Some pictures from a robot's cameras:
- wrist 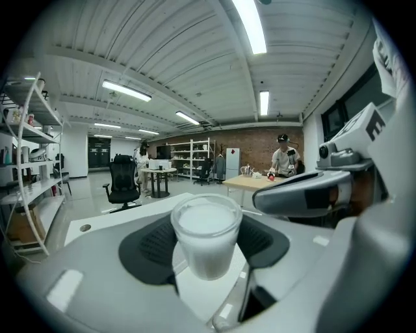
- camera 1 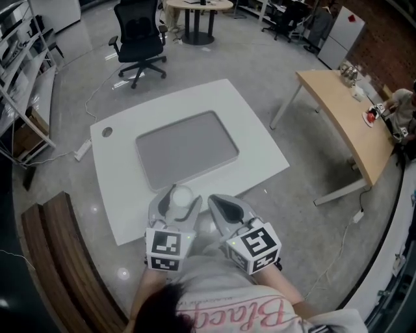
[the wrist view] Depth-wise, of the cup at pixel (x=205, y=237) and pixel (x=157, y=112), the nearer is the cup at pixel (x=205, y=237).
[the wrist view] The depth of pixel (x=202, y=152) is 3.57 m.
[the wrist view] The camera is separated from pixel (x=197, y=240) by 0.06 m.
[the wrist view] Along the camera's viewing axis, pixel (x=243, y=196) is 1.51 m out.
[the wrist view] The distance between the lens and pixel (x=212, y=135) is 3.53 m.
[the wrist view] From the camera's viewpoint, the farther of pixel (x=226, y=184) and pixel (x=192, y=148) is pixel (x=192, y=148).
